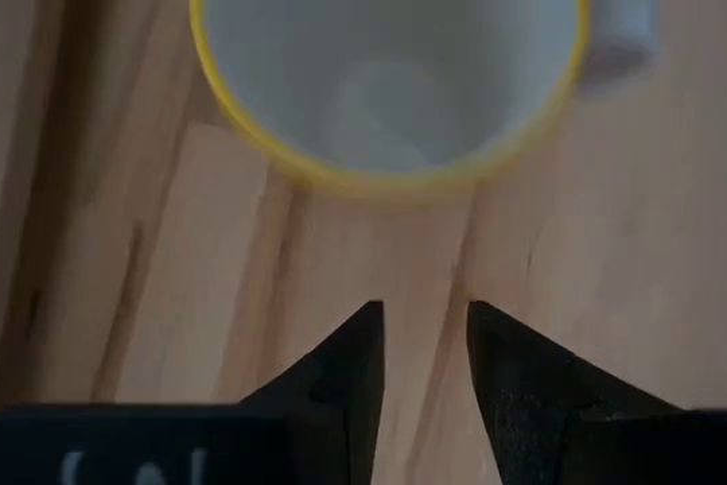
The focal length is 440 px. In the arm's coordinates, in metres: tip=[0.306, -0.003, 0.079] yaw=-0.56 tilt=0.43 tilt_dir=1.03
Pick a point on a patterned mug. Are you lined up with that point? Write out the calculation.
Patterned mug: at (389, 88)
Where the gripper would land: (418, 306)
Error right in the picture ≈ -0.014 m
Error up in the picture ≈ 0.099 m
Picture right, in the arm's axes = (cos(yaw), sin(yaw)) = (cos(-0.56), sin(-0.56)) = (0.847, -0.531)
Picture up, in the arm's axes = (-sin(yaw), cos(yaw)) = (0.531, 0.847)
Move = error right · picture right + error up · picture up = -0.014 · (0.847, -0.531) + 0.099 · (0.531, 0.847) = (0.041, 0.091) m
Goal = tip + move = (0.306, -0.003) + (0.041, 0.091) = (0.347, 0.088) m
Distance to move = √(0.041² + 0.091²) = 0.100 m
Lined up (within 0.02 m)? 0.100 ≥ 0.02, so no
